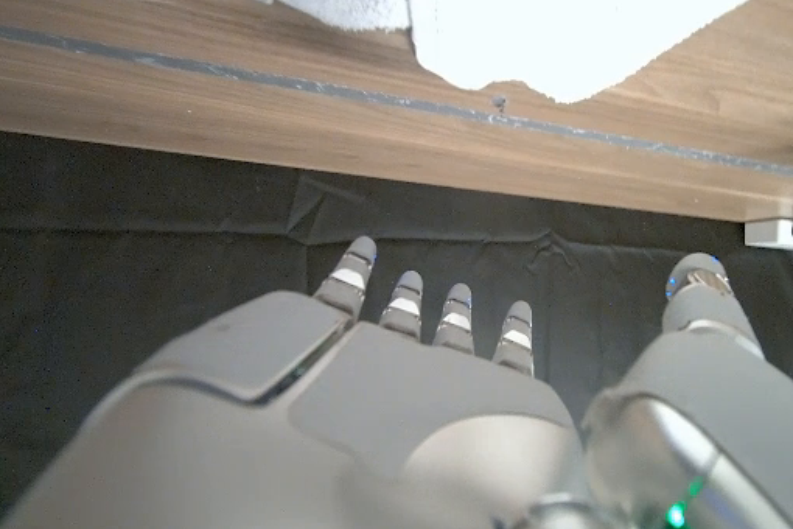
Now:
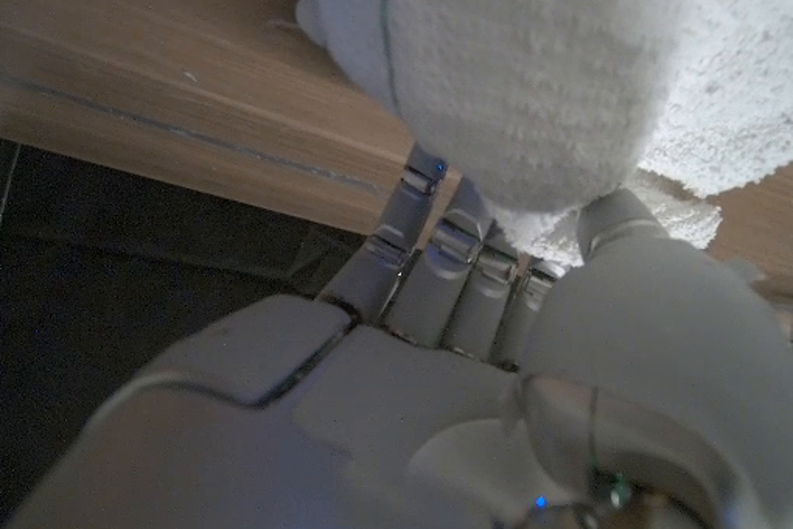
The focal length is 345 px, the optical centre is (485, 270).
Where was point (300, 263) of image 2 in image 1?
[298, 213]
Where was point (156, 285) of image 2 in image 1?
[157, 257]
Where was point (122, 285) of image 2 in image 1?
[122, 262]
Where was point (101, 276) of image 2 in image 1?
[99, 256]
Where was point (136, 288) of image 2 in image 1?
[137, 263]
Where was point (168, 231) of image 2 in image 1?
[155, 200]
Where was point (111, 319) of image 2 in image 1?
[121, 298]
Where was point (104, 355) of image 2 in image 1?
[125, 333]
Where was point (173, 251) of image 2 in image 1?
[165, 220]
